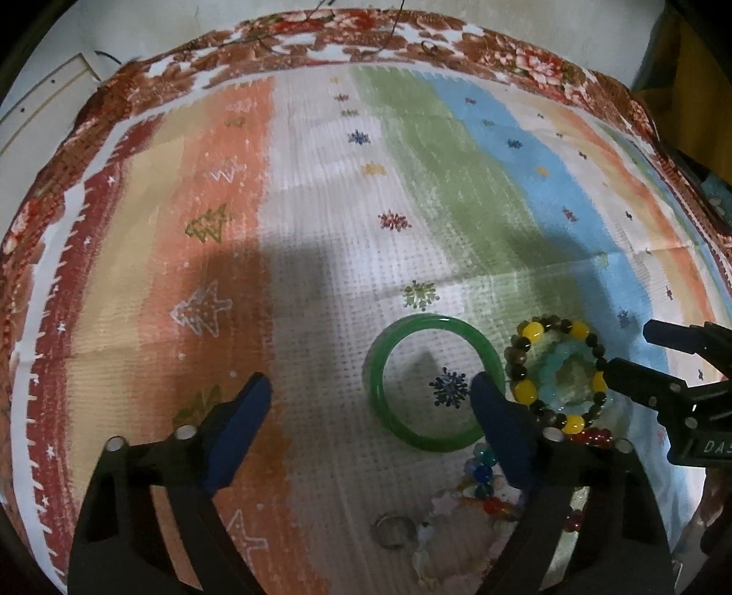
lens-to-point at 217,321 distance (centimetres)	14.5
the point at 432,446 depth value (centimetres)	12.5
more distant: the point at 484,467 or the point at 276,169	point at 276,169
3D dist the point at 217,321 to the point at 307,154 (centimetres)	16.1
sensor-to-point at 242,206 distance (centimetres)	18.5
